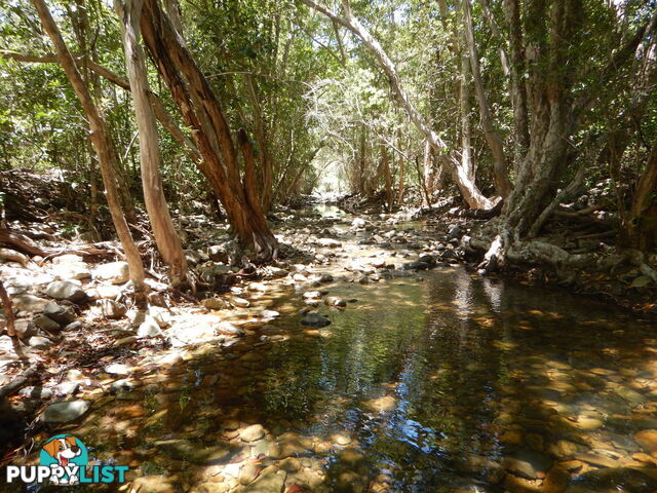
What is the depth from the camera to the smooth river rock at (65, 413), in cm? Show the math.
Edge pixels: (40, 416), (89, 407)
Actual size parallel to the image plane ≈ 36.8 cm
Apparent size = sqrt((89 - 40)^2 + (416 - 407)^2) = 50 px
Focal length ≈ 330 px
Distance from the camera = focal length * actual size / apparent size = 330 * 36.8 / 50 = 242.9 cm
